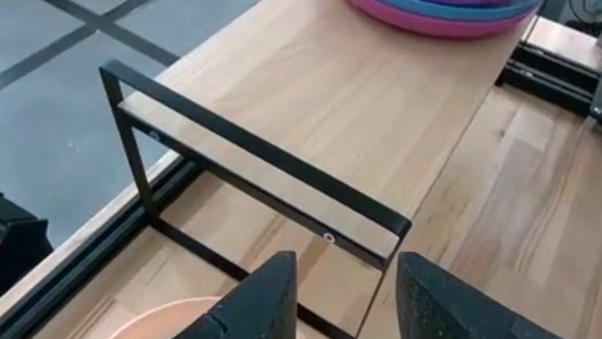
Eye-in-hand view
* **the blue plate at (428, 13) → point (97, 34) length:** 76.3 in
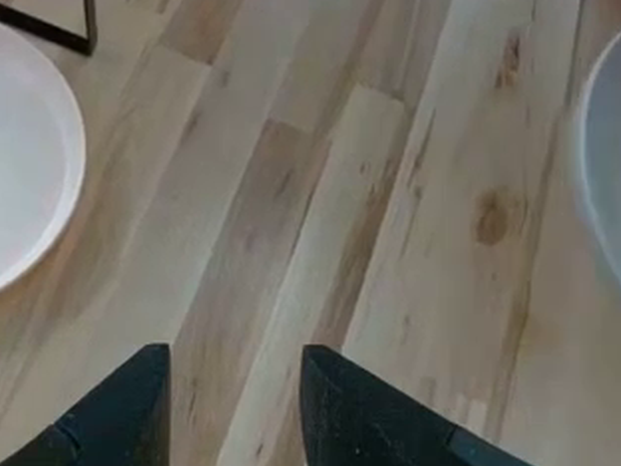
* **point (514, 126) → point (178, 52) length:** 8.9 in
